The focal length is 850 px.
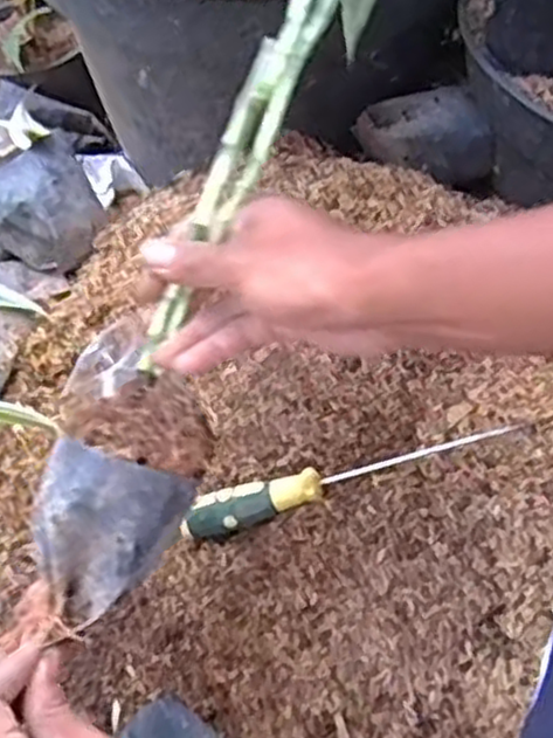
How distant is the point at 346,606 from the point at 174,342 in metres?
0.21

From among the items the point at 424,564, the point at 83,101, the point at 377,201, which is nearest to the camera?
the point at 424,564

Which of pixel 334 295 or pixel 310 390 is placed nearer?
pixel 334 295

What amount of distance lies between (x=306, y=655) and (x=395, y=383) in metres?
0.18

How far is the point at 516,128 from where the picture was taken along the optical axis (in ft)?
1.92

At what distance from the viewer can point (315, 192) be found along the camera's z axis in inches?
25.47

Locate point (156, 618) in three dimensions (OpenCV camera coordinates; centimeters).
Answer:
(-7.7, 16.4, 58.3)

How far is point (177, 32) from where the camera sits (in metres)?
0.58

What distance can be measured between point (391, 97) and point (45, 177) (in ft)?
0.95

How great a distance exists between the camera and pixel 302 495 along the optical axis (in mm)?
563

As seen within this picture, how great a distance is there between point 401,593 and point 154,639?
0.545ft

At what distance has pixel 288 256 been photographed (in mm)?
384

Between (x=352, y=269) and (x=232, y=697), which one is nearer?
(x=352, y=269)

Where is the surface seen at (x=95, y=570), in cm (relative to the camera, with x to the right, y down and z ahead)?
(-9.0, 10.1, 45.0)

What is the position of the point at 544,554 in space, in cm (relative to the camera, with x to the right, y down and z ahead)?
(16.4, 11.4, 50.8)

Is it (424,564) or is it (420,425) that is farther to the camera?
(420,425)

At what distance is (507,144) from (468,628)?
0.34 metres

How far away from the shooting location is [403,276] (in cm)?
36.5

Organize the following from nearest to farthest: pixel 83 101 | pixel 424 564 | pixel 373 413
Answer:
pixel 424 564, pixel 373 413, pixel 83 101

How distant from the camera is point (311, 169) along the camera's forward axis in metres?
0.66

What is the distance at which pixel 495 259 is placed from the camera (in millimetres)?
343

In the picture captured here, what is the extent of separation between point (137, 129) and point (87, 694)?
1.468 ft

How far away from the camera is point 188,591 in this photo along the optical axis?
587 millimetres
